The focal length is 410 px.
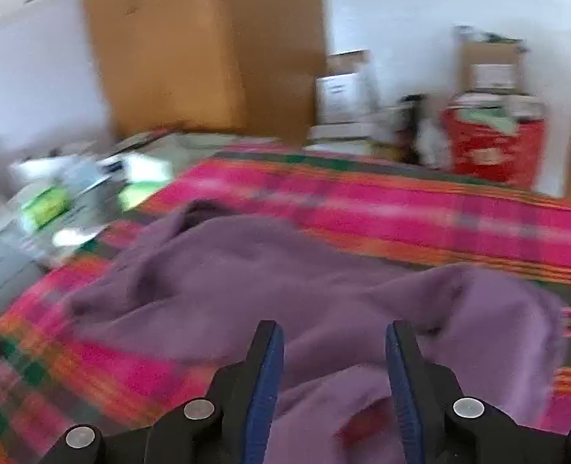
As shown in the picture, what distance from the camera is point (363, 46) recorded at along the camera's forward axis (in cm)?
141.2

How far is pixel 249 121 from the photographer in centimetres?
124.5

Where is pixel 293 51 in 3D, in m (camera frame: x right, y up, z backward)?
(0.016, 0.628, -1.318)

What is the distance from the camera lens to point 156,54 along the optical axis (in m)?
1.248

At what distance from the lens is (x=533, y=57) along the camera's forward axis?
104.2cm

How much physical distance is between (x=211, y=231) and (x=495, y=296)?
0.286 m

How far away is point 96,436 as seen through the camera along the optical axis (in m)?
0.068

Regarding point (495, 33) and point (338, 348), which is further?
point (495, 33)

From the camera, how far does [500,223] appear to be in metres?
0.445

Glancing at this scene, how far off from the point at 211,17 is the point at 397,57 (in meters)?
0.704

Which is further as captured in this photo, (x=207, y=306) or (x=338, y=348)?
(x=207, y=306)

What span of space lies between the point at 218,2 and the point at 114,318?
36.85 inches

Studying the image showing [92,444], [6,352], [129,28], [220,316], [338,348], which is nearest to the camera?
[92,444]

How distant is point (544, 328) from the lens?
0.259m

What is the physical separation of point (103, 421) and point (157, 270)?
169 mm

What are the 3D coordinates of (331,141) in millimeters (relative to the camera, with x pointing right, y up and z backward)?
(165, 329, -1444)

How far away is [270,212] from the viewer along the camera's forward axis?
54.4 cm

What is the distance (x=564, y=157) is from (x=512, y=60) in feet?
1.367

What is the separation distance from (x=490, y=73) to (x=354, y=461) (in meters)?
1.181

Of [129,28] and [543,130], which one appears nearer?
[543,130]

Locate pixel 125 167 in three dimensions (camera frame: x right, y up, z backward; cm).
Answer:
(-46.3, 18.2, -109.4)

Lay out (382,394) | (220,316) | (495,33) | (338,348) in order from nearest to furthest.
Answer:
(382,394), (338,348), (220,316), (495,33)

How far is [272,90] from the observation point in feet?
4.234
